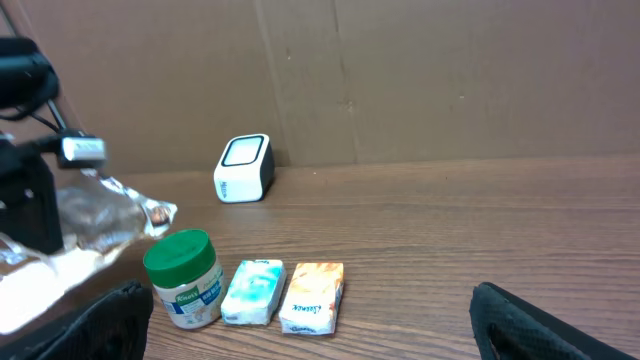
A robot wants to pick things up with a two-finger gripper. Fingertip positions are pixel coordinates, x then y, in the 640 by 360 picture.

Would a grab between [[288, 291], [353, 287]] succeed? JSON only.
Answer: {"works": true}

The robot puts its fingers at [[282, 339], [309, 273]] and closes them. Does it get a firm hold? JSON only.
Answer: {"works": true}

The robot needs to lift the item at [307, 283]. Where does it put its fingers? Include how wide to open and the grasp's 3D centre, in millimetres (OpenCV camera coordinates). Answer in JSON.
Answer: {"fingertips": [[277, 323], [351, 304]], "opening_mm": 75, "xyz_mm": [-3, 134, 320]}

